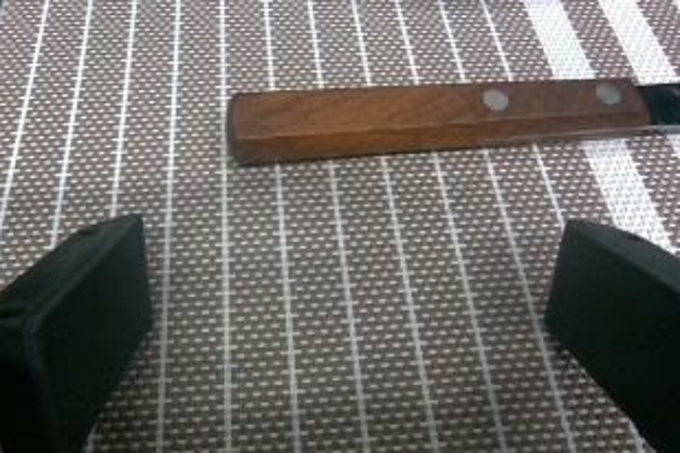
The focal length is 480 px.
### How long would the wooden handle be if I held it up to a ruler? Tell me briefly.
close to 9.9 cm

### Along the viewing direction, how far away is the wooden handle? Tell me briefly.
10.7 cm.

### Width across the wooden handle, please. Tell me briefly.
roughly 1.5 cm

